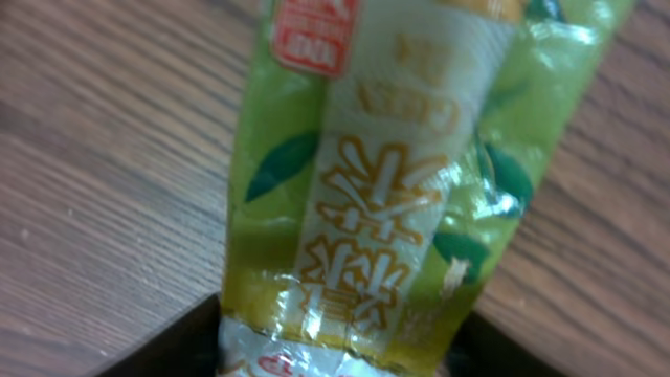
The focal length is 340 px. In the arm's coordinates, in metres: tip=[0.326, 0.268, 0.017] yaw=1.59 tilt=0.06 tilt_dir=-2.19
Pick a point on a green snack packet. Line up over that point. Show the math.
Green snack packet: pixel (387, 178)
Going straight down, the gripper lands at: (331, 311)
Error right in the image ≈ 0.012 m
Error up in the image ≈ 0.046 m
Image right, in the arm's axes = (cos(yaw), sin(yaw)) = (cos(1.59), sin(1.59)) = (-0.019, 1.000)
Image up, in the arm's axes = (-sin(yaw), cos(yaw)) = (-1.000, -0.019)
Move = error right × image right + error up × image up = 0.012 × (-0.019, 1.000) + 0.046 × (-1.000, -0.019) = (-0.046, 0.011) m
Target = tip + move = (0.326, 0.268) + (-0.046, 0.011) = (0.280, 0.279) m
Length of the move = √((-0.046)² + 0.011²) = 0.047 m
Lined up before the move (within 0.02 m)? 0.047 ≥ 0.02, so no
